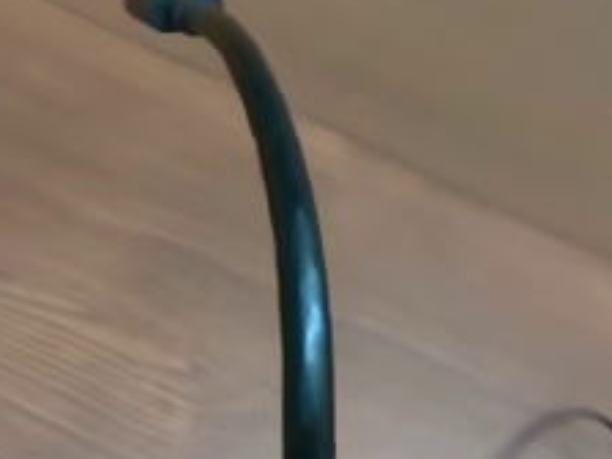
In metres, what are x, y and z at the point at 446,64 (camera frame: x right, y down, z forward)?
(0.107, -0.126, 0.677)

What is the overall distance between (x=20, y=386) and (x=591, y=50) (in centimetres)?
45.8

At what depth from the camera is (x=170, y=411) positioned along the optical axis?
2.030ft

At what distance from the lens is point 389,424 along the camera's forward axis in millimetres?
647

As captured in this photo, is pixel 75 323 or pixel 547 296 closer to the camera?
pixel 75 323

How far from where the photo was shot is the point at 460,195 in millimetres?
773

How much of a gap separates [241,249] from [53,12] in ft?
0.94

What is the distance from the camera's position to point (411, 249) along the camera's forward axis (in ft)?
2.40

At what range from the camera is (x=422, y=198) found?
2.509ft

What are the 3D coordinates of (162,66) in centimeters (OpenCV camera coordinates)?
(-12.6, -14.3, 78.3)

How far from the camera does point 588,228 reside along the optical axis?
751 millimetres

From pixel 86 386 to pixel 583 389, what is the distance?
1.245 feet

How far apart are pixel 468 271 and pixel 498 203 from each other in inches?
2.99

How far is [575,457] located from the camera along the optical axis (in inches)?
26.11

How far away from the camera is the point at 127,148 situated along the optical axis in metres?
0.73

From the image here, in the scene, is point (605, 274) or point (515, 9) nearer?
point (515, 9)

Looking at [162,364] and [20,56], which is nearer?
[162,364]

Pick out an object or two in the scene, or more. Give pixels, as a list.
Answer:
- small dark plug [168,6]
